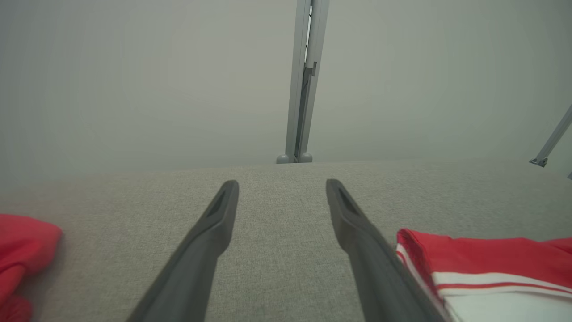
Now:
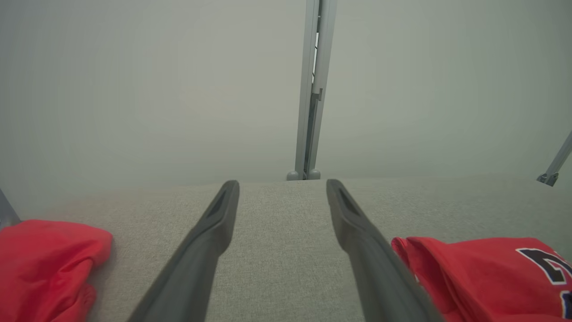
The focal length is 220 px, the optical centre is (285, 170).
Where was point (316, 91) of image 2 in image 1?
[309, 65]
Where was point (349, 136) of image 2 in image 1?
[344, 117]
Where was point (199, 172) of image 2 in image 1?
[179, 156]
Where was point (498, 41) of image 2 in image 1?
[503, 17]
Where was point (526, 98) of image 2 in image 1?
[524, 80]
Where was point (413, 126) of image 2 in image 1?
[411, 107]
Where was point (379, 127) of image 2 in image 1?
[376, 107]
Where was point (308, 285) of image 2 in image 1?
[311, 291]
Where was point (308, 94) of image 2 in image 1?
[300, 69]
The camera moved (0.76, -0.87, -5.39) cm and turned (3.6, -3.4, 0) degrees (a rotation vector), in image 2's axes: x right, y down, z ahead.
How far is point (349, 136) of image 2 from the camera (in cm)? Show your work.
In image 1: (344, 117)
Lens distortion: small
Corrected for the turn = (344, 117) rotated by (-3.6, 3.4, 0) degrees = (357, 131)
Shift in x = 357 − 349 = 8 px, too small to triangulate
Depth by eye ≈ 70.7 cm
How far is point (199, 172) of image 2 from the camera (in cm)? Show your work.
In image 1: (179, 156)
Lens distortion: small
Corrected for the turn = (179, 156) rotated by (-3.6, 3.4, 0) degrees = (195, 170)
Shift in x = 195 − 199 = -4 px, too small to triangulate
Depth by eye ≈ 69.9 cm
